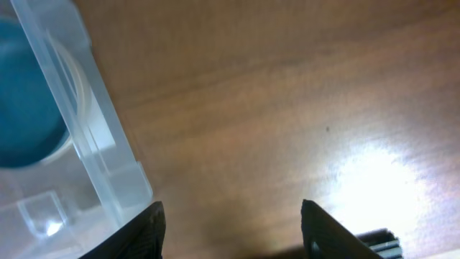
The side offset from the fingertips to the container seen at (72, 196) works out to 280 mm left.
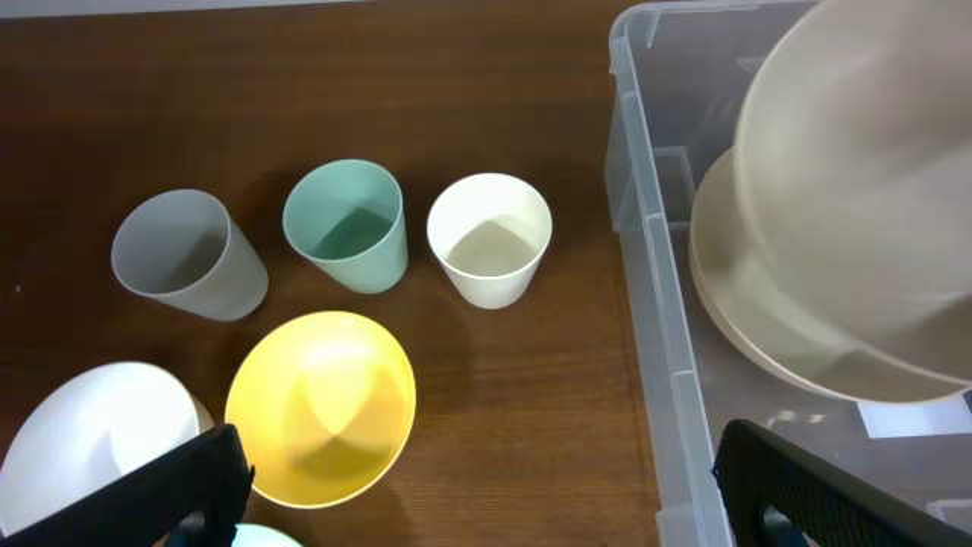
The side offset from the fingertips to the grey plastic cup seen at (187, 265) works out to 220 mm left.
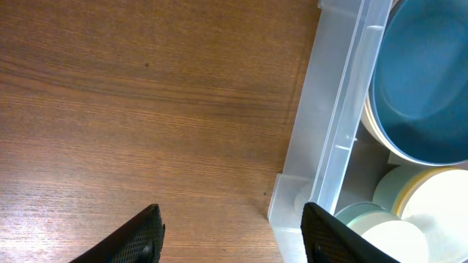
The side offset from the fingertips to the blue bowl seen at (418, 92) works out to 223 mm right.
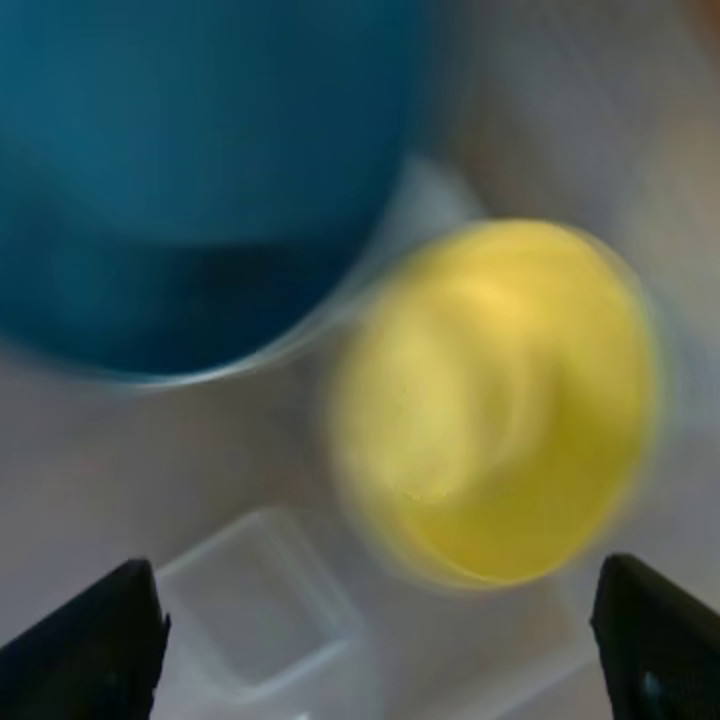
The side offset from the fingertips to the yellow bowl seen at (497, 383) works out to 43 mm right.
